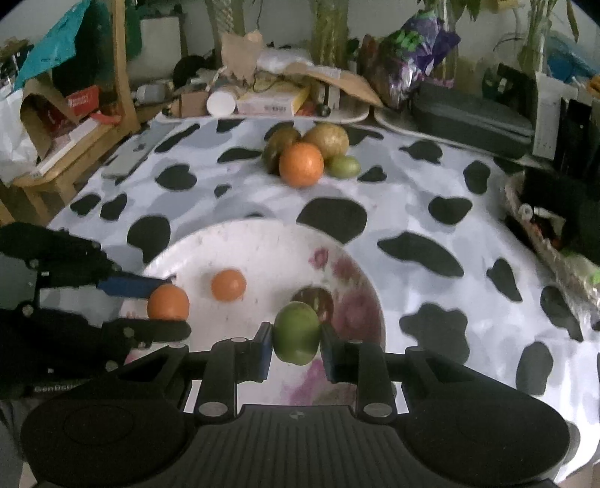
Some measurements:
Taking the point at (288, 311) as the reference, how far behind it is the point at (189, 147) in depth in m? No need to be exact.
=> 0.24
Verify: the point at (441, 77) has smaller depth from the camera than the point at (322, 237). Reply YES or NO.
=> NO
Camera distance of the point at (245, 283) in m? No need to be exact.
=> 0.22
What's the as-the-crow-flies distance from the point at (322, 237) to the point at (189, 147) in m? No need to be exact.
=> 0.29
